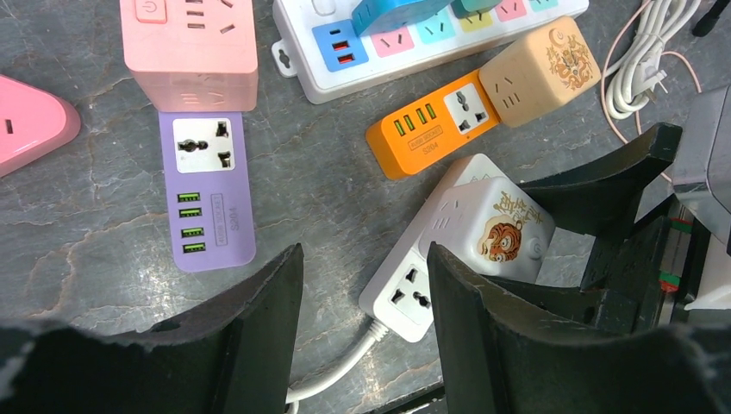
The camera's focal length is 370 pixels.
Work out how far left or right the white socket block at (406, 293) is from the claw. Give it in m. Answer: For the white socket block at (406, 293): 0.028 m right.
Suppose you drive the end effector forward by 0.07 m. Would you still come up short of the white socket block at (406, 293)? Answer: Nope
